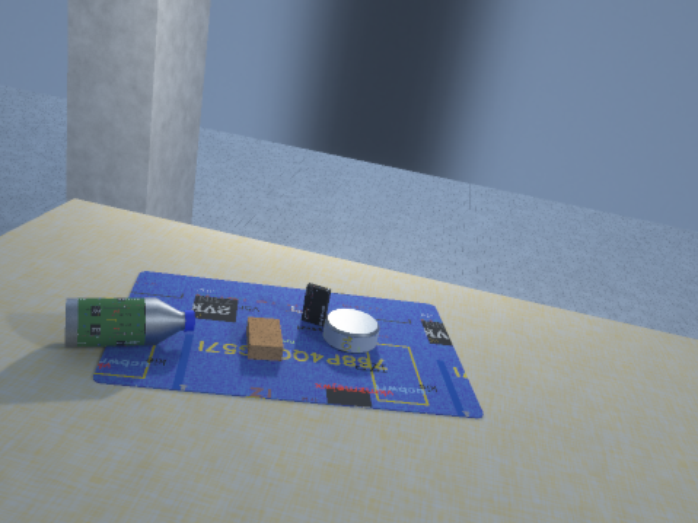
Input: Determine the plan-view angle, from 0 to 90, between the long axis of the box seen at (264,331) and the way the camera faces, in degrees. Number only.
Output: 14
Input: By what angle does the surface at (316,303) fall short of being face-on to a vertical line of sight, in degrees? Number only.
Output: 90
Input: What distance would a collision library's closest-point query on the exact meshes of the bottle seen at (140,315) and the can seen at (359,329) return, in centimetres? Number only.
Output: 19.9
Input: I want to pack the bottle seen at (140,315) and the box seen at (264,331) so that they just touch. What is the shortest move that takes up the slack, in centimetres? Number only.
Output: 7.8
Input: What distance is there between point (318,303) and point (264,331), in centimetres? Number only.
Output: 11.5
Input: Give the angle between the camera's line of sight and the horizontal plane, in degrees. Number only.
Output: 23
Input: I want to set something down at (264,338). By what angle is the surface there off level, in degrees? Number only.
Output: 1
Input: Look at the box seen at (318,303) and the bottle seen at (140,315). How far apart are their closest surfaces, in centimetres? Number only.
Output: 18.5
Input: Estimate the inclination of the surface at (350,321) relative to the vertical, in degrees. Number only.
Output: 90
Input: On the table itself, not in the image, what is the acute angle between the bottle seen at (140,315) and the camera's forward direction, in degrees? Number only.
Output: 66
